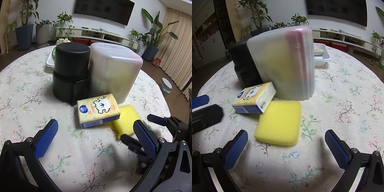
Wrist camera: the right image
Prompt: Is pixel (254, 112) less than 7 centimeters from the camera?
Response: nope

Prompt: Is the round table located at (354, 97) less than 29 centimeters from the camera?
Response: yep

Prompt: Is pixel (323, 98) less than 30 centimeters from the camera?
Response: yep

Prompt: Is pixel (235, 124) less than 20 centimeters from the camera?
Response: yep

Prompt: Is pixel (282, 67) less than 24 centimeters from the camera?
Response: yep

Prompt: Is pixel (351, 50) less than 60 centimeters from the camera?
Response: nope

